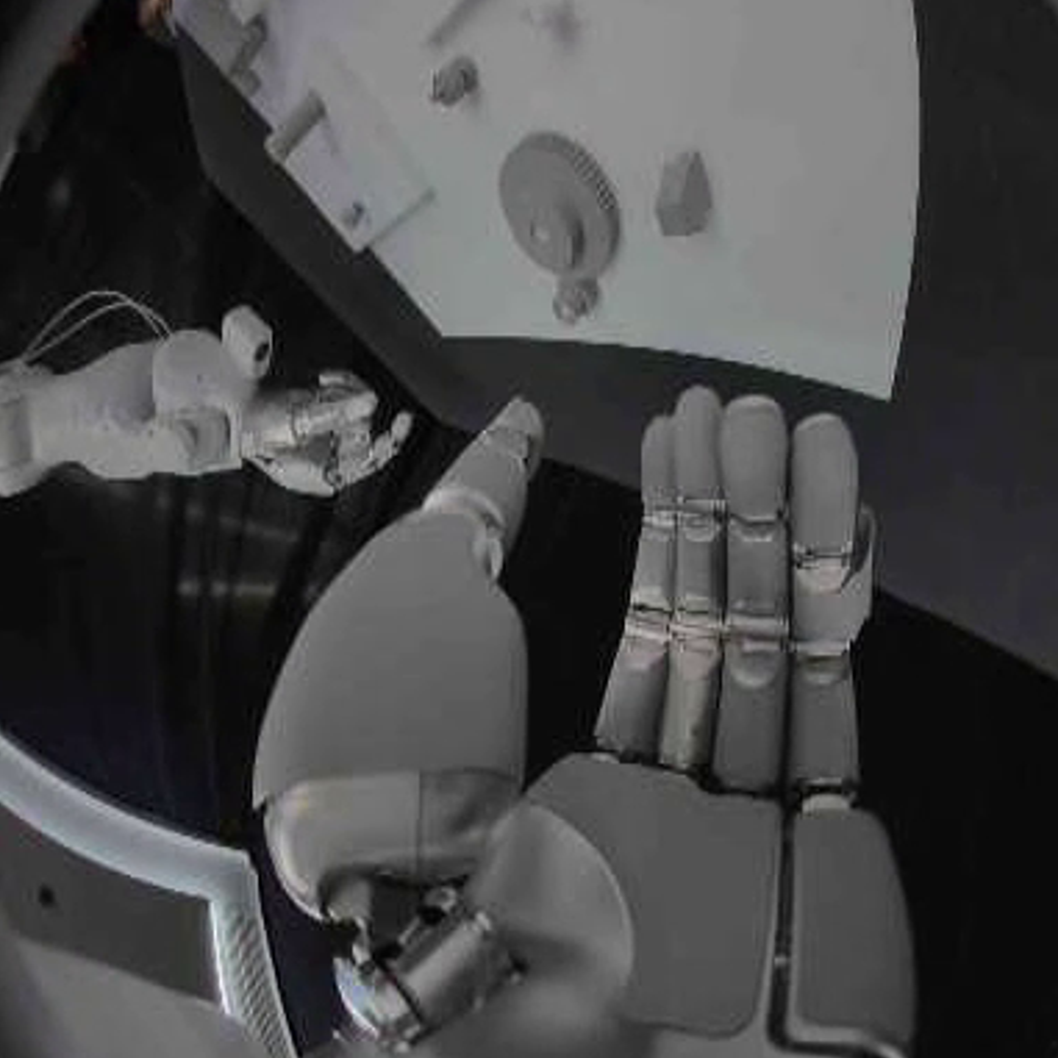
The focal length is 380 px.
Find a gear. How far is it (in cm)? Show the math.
Location: (559, 206)
Endpoints: (526, 138), (594, 275)
Apparent size = √((594 - 526)² + (275 - 138)²) = 153 px
True size ≈ 5.7 cm
Distance from the camera = focal length × true size / apparent size = 380 × 5.7 / 153 = 14.2 cm
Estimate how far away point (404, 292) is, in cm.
31.6
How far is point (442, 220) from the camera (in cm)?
19.7
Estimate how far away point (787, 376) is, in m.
0.16
